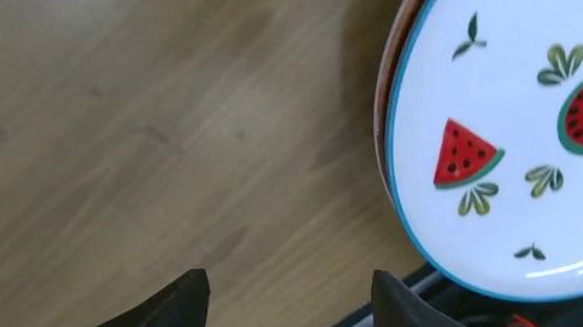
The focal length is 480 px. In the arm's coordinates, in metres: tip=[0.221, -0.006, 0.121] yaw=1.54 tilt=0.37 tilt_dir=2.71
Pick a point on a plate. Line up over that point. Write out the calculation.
Plate: at (539, 138)
Where the gripper would land: (265, 149)
Offset right in the picture: about 0.128 m
Offset up in the picture: about 0.011 m
Picture right, in the arm's axes = (cos(yaw), sin(yaw)) = (cos(1.54), sin(1.54)) = (0.031, 1.000)
Picture up, in the arm's axes = (-sin(yaw), cos(yaw)) = (-1.000, 0.031)
Move = offset right * picture right + offset up * picture up = 0.128 * (0.031, 1.000) + 0.011 * (-1.000, 0.031) = (-0.007, 0.128) m
New position = tip + move = (0.221, -0.006) + (-0.007, 0.128) = (0.214, 0.122) m
Distance to move = sqrt((-0.007)^2 + 0.128^2) = 0.128 m
Lined up to begin with (within 0.02 m)? 0.128 >= 0.02, so no
